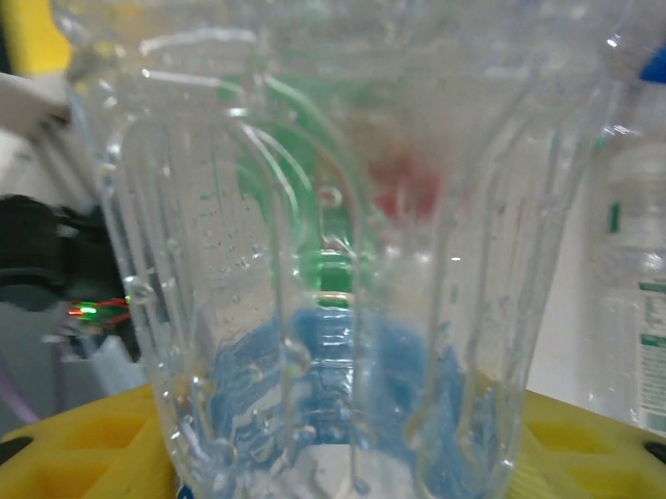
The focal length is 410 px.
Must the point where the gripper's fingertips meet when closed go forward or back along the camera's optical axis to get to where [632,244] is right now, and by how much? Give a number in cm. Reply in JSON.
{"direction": "forward", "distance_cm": 12.0}

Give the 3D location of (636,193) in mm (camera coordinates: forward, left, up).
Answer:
(224, -169, 31)

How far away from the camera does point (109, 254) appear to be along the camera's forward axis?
0.421 meters

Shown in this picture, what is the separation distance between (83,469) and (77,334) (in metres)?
0.469

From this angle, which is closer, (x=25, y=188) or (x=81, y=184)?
(x=81, y=184)

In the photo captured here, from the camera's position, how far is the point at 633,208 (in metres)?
0.222

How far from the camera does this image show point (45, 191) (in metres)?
0.554

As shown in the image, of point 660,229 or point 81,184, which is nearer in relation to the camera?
point 660,229

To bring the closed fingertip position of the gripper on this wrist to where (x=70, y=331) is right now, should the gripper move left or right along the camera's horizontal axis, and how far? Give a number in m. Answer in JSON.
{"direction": "left", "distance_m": 0.299}

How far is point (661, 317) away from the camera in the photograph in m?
0.192

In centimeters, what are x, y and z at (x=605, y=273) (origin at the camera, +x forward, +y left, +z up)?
(21.6, -14.6, -1.3)

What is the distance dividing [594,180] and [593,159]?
0.015 m

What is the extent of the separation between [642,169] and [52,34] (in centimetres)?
29.8

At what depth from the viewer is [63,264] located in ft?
1.183

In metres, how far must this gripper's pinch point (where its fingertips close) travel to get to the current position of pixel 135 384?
0.387

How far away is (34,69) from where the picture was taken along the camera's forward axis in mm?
167

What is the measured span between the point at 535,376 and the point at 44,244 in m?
0.393

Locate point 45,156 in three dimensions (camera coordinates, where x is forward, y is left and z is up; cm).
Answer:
(57.2, 40.4, 13.2)

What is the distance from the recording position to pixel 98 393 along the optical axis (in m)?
0.432

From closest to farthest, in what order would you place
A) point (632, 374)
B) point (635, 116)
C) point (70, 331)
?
1. point (632, 374)
2. point (635, 116)
3. point (70, 331)

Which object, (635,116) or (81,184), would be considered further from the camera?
(81,184)

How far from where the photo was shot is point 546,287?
0.267m

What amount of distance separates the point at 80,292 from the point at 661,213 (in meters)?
0.454

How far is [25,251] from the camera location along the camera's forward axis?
12.94 inches

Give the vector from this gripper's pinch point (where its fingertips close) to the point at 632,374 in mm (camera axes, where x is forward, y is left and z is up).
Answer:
(100, -143, -27)

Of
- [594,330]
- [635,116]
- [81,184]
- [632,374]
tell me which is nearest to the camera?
[632,374]

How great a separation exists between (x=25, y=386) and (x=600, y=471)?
0.597m
